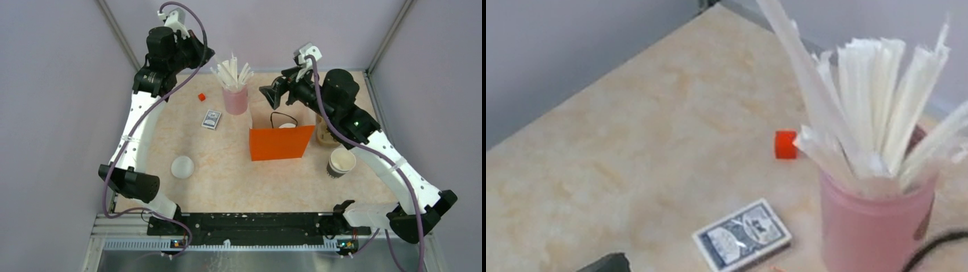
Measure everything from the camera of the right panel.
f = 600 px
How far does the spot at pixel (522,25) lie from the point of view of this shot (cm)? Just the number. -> 83.8
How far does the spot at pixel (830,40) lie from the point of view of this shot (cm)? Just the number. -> 86.6
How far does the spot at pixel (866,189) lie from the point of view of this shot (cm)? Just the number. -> 47.9
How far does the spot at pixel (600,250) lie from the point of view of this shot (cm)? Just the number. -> 67.8
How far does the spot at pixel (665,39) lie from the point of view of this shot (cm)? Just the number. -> 92.8
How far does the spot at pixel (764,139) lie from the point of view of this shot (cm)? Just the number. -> 75.8
